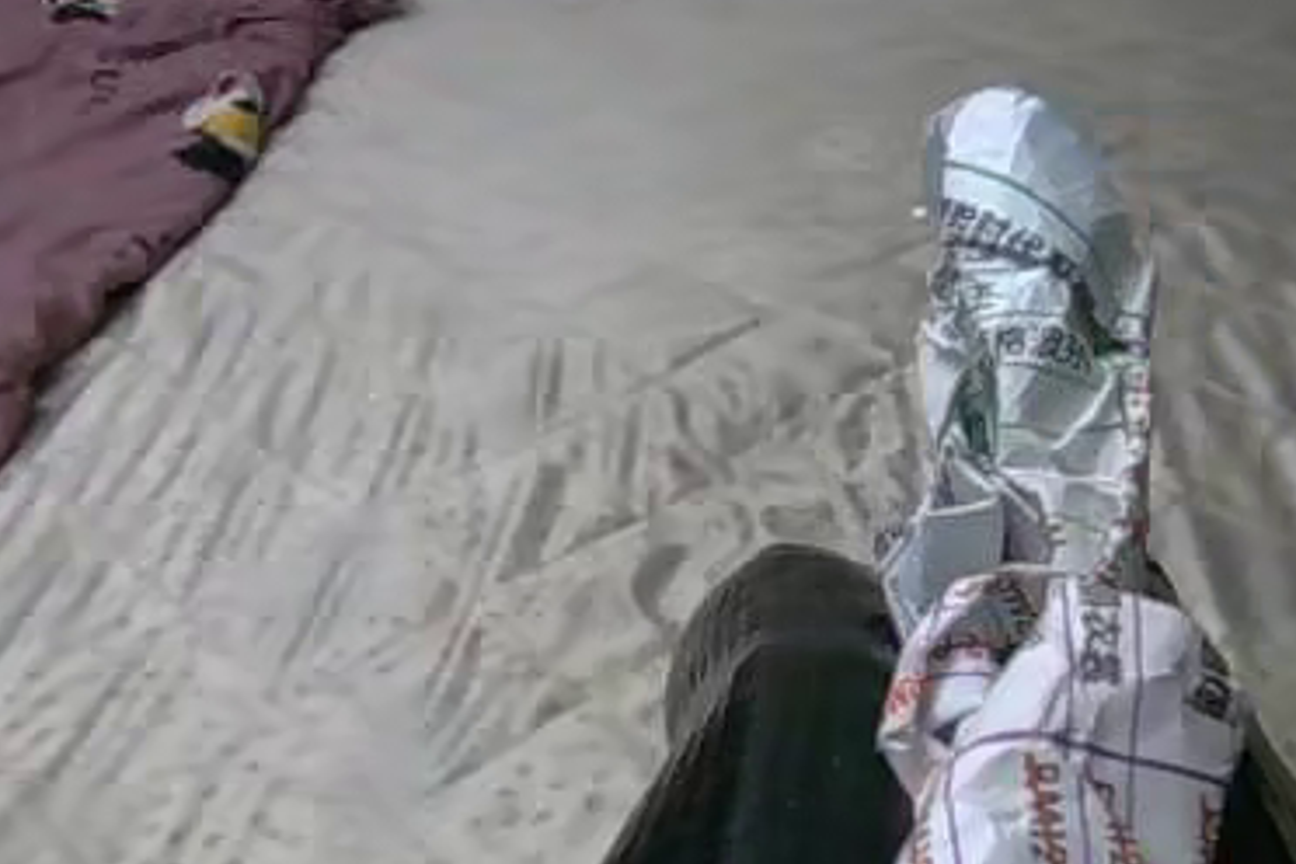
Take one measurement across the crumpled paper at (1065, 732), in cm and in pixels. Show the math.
True size ~ 1.6 cm
Opposite edges: (886, 711), (1239, 753)
Size in pixels = sqrt((1239 - 886)**2 + (753 - 711)**2) = 355 px
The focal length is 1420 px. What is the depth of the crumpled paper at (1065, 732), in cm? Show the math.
Depth = focal length * true size / size in pixels = 1420 * 1.6 / 355 = 6.4 cm
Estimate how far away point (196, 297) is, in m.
0.90
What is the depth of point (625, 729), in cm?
58.4
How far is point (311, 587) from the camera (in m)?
0.67
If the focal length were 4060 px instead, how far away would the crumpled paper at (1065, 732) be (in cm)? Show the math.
Depth = focal length * true size / size in pixels = 4060 * 1.6 / 355 = 18.3 cm
